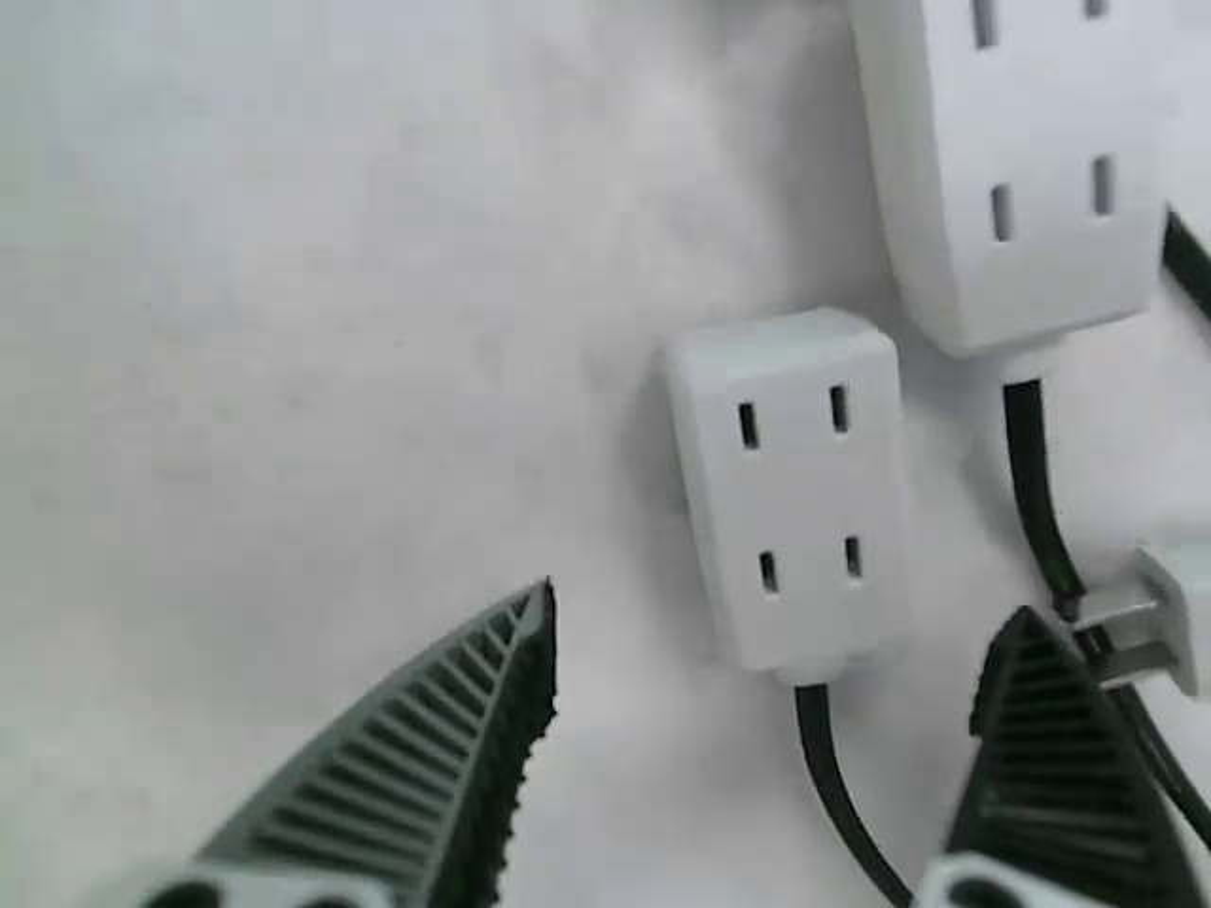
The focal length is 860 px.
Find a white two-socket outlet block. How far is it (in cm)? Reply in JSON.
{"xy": [797, 492], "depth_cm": 11.5}
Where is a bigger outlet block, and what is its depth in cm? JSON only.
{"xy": [1003, 154], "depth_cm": 10.0}
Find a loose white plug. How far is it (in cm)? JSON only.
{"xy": [1162, 617], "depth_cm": 12.2}
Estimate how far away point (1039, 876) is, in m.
0.081
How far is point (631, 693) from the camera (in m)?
0.140
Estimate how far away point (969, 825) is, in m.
0.087
